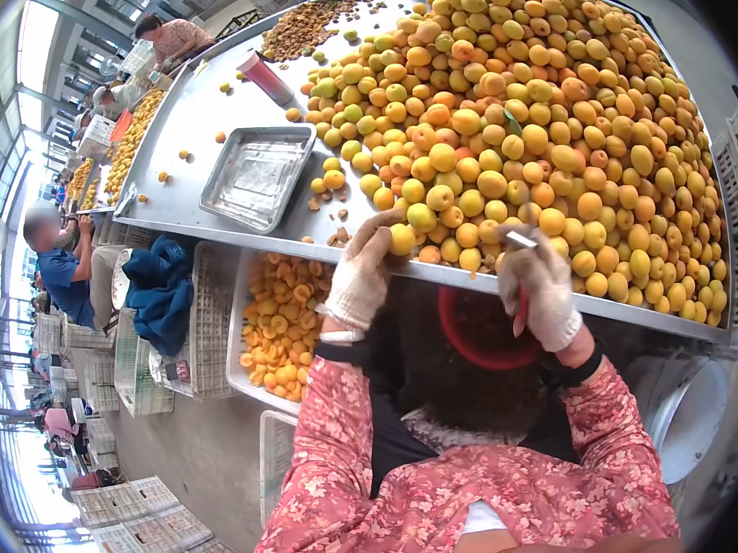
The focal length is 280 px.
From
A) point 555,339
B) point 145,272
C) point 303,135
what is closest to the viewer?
point 555,339

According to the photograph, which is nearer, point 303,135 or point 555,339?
point 555,339

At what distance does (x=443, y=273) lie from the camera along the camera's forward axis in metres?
0.402

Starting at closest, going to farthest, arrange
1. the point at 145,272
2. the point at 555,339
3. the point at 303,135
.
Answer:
the point at 555,339, the point at 303,135, the point at 145,272

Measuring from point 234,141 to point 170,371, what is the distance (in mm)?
731

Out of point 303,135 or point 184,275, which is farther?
point 184,275

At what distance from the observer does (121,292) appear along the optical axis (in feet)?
3.362

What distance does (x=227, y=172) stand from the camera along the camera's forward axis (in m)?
0.686

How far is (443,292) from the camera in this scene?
57.4 centimetres

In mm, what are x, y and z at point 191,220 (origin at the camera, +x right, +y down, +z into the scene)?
(-535, -172, 723)

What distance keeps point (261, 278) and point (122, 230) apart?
5.167ft

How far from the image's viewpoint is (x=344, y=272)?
339 millimetres

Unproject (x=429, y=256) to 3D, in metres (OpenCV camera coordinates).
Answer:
(0.096, -0.032, 0.436)

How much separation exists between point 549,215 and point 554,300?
0.178 m

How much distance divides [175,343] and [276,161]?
621 millimetres

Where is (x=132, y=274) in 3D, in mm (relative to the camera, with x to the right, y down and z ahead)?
(-745, -5, 663)

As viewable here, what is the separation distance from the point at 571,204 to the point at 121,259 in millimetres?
1690

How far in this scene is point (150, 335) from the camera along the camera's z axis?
2.203 ft

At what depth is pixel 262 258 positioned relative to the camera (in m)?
0.801

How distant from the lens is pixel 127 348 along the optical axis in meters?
1.140

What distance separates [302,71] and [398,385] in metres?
0.986

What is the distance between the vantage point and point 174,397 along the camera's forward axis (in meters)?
1.147
